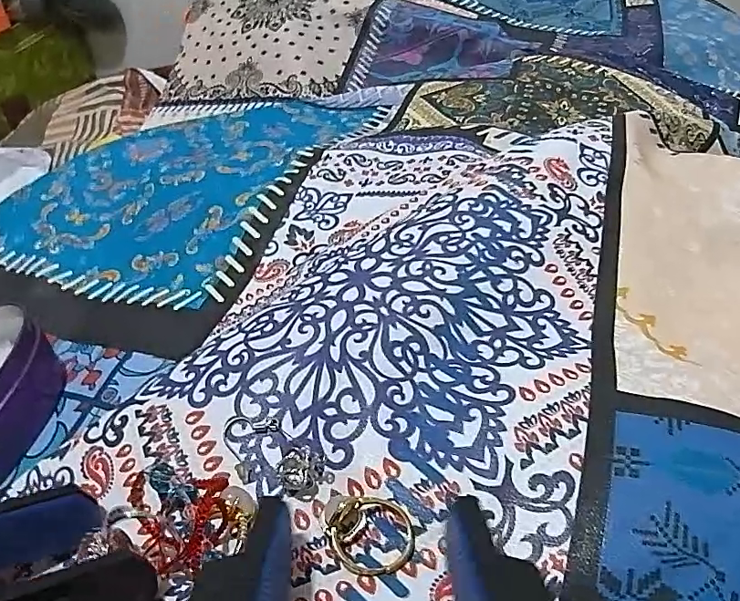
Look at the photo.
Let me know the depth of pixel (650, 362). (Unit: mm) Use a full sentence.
Relative to the camera, pixel (650, 362) sits at a depth of 150 mm.

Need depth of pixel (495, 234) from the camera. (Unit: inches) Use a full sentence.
In this image, the depth of pixel (495, 234) is roughly 7.3 in.

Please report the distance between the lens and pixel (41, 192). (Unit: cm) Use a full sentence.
The camera is separated from pixel (41, 192) by 31.8 cm.

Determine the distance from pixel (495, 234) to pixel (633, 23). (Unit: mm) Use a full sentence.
Measured in 3D, the distance from pixel (495, 234) to pixel (633, 23) is 580 mm.

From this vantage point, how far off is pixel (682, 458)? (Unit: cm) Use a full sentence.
The z-distance from the camera to pixel (682, 458) is 11.9 cm.

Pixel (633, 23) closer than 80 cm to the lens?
yes

